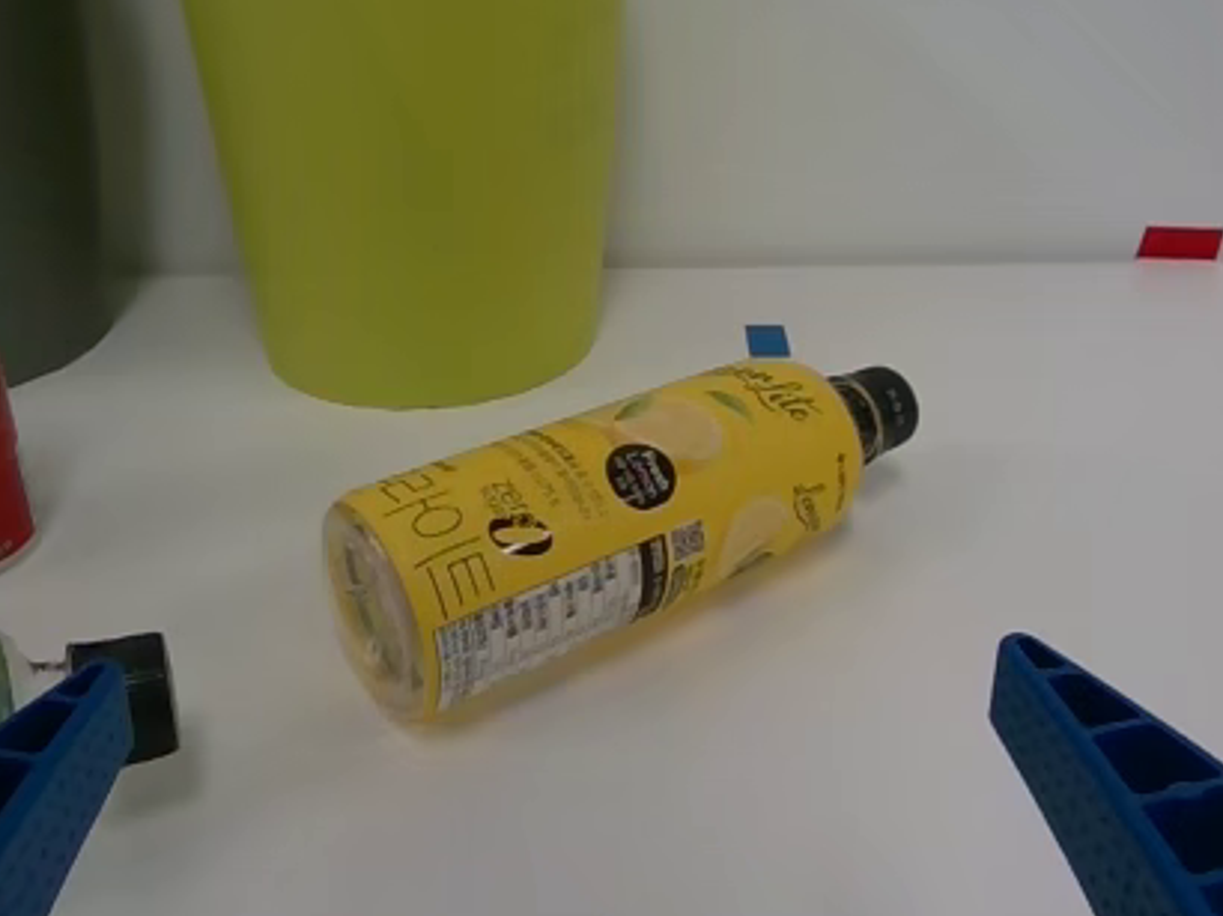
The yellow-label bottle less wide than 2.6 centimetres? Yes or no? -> No
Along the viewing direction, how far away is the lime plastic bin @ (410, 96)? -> 43.1 centimetres
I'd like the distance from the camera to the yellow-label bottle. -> 29.2 centimetres
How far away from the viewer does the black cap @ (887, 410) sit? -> 40.2 centimetres
